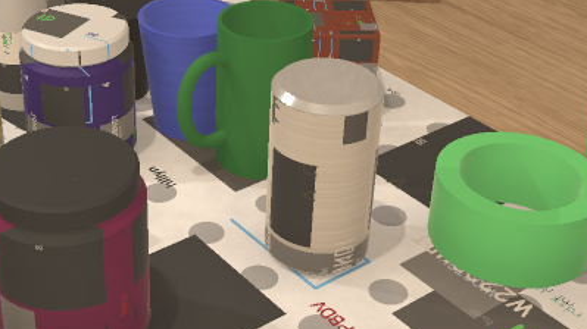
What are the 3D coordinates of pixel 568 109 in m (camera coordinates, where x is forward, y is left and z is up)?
(2.323, -0.609, 0.125)

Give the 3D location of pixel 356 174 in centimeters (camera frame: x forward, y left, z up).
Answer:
(60.0, -3.6, -0.5)

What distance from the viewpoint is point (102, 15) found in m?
0.70

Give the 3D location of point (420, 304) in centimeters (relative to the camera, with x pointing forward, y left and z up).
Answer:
(62.3, -7.5, -8.3)

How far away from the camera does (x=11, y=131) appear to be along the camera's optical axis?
2.245ft

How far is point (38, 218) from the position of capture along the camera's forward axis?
0.50 metres

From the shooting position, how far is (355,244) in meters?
0.63

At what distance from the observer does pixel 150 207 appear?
68.8cm

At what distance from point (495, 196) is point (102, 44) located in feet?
0.94

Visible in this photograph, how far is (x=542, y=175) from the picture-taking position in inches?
27.38

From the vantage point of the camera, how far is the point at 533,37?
2625 mm

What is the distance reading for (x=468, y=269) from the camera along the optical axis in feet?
2.13

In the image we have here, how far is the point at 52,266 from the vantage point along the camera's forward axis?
510 millimetres
